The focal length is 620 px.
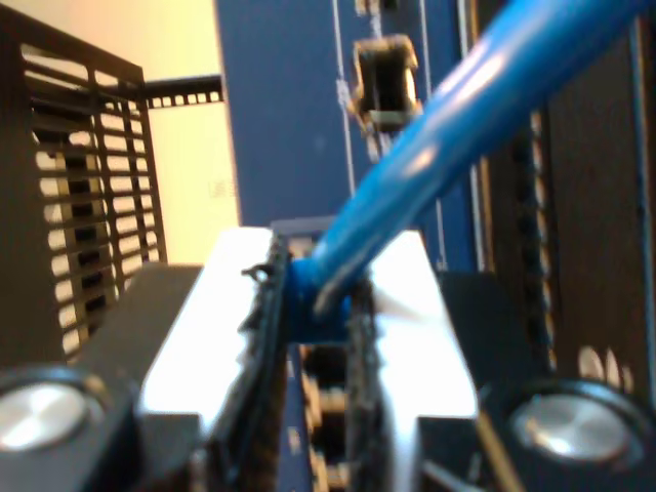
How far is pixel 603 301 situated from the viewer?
4.20 inches

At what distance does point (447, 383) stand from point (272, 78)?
2.84 inches

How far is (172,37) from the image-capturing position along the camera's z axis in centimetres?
214.4

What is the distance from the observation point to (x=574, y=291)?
107 millimetres

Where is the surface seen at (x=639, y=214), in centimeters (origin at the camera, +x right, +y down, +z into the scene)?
(5.1, -0.5, 10.5)

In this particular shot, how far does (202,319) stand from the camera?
0.261 ft

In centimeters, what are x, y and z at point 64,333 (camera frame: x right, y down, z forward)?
(-15.6, 5.2, 36.2)

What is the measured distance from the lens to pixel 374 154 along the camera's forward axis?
0.389ft

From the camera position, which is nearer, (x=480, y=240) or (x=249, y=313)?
(x=249, y=313)

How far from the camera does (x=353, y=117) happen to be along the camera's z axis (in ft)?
0.386

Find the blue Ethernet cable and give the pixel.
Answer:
(451, 123)

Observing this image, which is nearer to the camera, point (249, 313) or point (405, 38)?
point (249, 313)

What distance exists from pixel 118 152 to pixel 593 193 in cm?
44.0

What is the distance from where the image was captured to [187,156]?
2121mm

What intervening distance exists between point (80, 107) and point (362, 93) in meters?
0.360

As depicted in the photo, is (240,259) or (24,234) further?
(24,234)

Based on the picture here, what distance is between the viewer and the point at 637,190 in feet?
0.344

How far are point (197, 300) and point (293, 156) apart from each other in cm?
4.4
